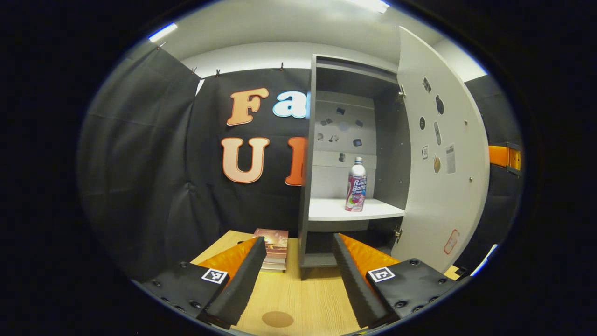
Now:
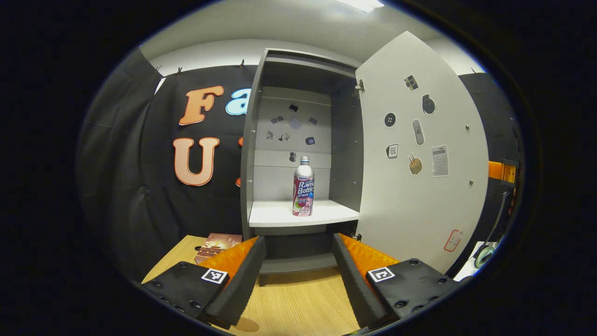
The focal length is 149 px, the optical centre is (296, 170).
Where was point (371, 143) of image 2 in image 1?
[415, 145]
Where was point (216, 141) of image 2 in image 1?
[266, 141]
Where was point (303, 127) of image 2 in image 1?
[350, 129]
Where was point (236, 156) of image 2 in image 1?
[285, 156]
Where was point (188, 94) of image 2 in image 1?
[233, 96]
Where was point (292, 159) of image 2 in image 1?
[341, 160]
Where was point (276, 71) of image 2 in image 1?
[323, 76]
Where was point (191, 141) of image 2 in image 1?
[240, 140]
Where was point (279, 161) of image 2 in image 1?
[329, 161]
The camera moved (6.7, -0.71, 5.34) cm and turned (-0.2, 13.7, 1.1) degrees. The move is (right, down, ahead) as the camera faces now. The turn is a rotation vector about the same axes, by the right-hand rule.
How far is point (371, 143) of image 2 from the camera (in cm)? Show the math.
Match in image 1: (415, 145)
Lens distortion: too large to triangulate
Estimated depth ~ 40.6 cm
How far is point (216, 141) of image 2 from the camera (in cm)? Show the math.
Match in image 1: (266, 141)
Lens distortion: too large to triangulate
Estimated depth ~ 74.4 cm
